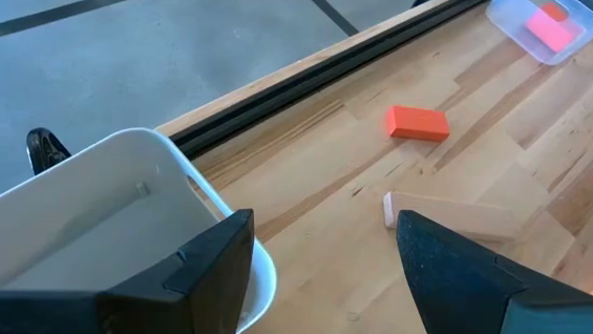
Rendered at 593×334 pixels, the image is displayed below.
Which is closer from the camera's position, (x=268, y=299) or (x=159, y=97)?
(x=268, y=299)

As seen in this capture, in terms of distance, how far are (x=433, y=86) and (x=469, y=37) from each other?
123 mm

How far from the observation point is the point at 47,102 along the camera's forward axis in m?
1.218

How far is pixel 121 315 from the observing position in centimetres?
3.7

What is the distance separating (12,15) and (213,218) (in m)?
1.679

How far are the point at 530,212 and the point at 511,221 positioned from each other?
0.044 meters

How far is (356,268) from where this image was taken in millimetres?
279

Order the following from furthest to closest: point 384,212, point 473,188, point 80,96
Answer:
point 80,96 > point 473,188 > point 384,212

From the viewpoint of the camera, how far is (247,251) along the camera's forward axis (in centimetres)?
9.4

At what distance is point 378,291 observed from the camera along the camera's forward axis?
273 mm

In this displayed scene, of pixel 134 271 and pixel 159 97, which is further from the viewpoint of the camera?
pixel 159 97

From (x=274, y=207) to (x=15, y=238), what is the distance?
6.89 inches

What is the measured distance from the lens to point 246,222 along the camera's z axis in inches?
3.66

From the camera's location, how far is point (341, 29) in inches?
65.98

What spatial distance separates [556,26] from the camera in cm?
42.1

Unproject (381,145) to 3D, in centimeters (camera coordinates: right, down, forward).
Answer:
(8.6, -2.2, 34.2)

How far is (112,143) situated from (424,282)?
19.8 centimetres

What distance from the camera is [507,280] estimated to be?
64mm

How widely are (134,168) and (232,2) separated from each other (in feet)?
5.305

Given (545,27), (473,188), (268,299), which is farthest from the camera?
(545,27)

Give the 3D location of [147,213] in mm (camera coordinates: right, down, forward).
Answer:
(-117, 37, 267)

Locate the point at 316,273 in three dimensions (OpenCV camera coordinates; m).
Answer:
(0.016, 0.085, 0.271)
